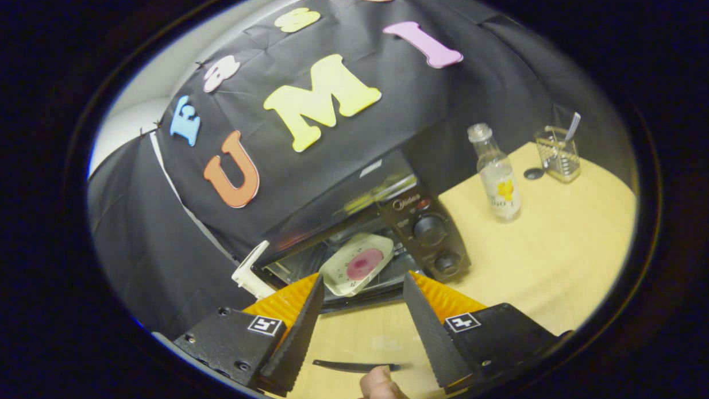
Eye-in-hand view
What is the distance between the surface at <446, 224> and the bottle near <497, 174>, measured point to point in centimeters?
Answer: 14.6 cm
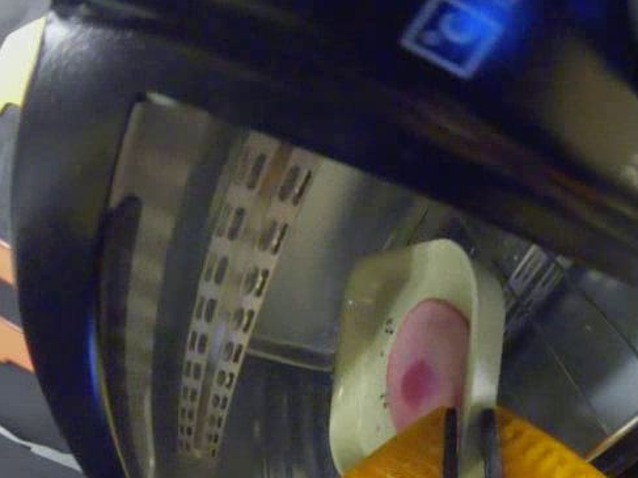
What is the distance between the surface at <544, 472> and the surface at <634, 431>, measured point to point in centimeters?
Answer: 7.5 cm
